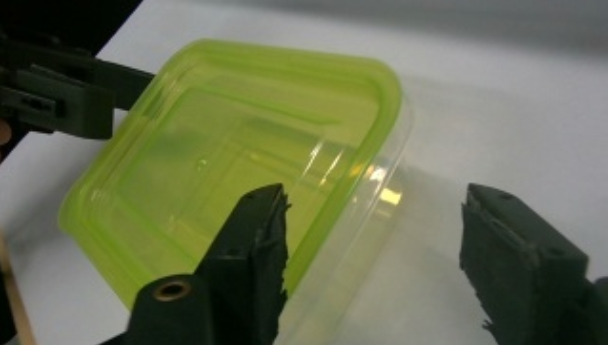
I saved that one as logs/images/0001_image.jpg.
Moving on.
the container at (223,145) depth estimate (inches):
8
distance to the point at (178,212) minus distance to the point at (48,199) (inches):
-6
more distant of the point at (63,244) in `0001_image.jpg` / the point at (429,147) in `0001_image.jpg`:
point at (63,244) in `0001_image.jpg`
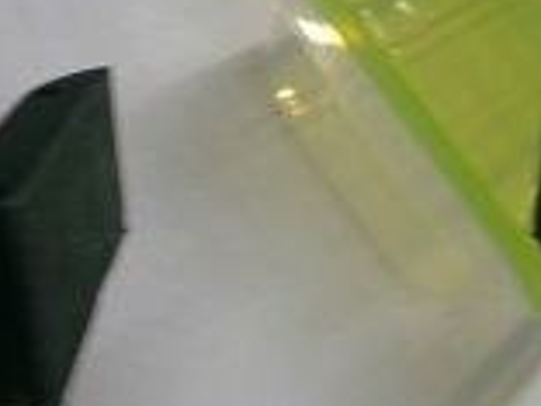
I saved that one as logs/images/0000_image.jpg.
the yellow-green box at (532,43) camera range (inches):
9
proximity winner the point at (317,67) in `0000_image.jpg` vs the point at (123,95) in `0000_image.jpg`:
point at (123,95) in `0000_image.jpg`
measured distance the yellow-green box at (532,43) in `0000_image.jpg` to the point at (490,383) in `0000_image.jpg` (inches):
4
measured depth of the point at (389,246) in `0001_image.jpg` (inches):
6
